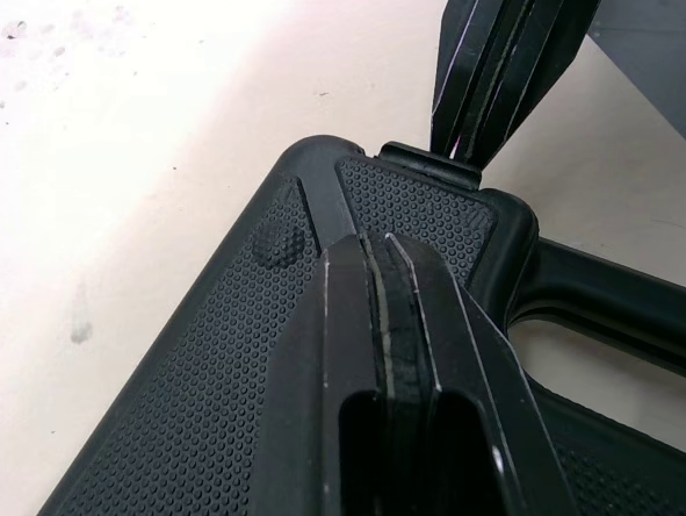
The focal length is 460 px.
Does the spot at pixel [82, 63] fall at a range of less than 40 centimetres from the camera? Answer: Yes.
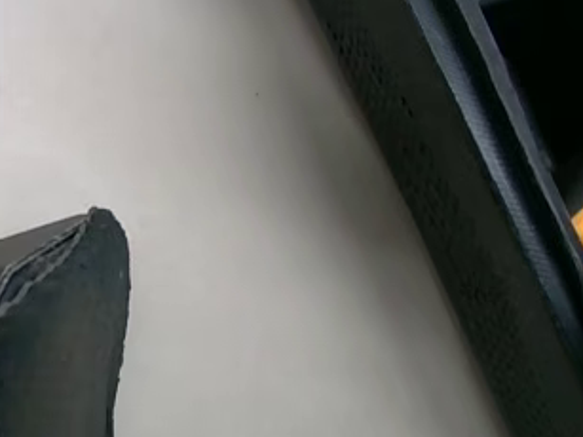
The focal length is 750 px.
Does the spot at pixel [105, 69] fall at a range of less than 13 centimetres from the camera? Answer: Yes.
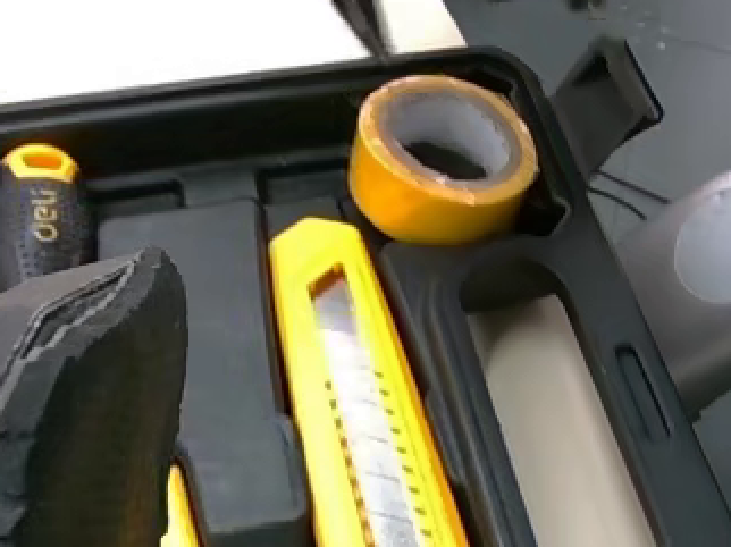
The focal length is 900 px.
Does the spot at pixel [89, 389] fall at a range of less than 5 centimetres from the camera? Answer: No.
